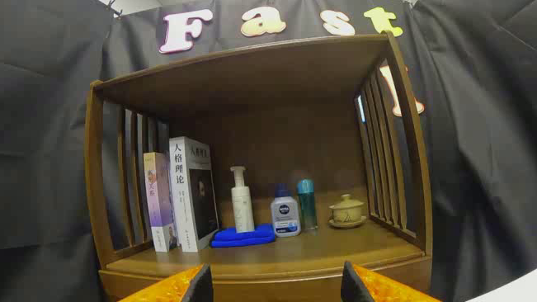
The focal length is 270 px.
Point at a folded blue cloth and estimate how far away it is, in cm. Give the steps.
Pixel: (241, 237)
Opposite edges: (211, 239), (274, 233)
Size in the image = sqrt((274 - 211)^2 + (239 - 233)^2) = 63 px
Actual size: about 13.6 cm
Depth = focal length * actual size / size in the image = 270 * 13.6 / 63 = 58.3 cm
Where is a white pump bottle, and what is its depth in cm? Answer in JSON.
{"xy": [241, 200], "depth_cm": 62.8}
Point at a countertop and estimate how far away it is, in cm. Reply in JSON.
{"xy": [315, 251], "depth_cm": 44.9}
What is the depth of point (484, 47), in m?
0.833
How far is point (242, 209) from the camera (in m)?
0.626
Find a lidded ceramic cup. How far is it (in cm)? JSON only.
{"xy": [346, 209], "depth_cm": 60.0}
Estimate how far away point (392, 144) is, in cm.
48.8
